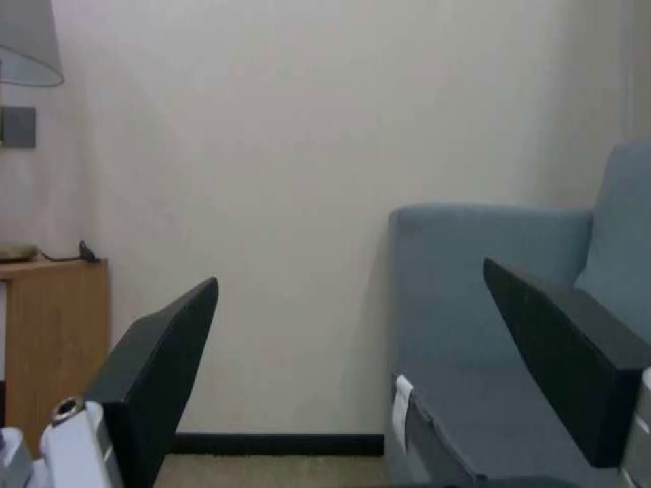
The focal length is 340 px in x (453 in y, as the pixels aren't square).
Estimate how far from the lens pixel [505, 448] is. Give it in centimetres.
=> The z-distance from the camera to pixel [505, 448] is 42.4 centimetres.
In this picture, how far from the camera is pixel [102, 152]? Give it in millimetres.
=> Seen from the camera, pixel [102, 152] lies at a depth of 980 millimetres.
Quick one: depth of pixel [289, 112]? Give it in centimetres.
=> The distance between the lens and pixel [289, 112] is 100.4 centimetres.
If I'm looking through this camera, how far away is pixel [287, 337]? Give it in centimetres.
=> From where the picture was taken, pixel [287, 337] is about 101.2 centimetres away.
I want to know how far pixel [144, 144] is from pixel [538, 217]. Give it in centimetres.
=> Between pixel [144, 144] and pixel [538, 217], the distance is 111.0 centimetres.
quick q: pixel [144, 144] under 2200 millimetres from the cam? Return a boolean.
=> True
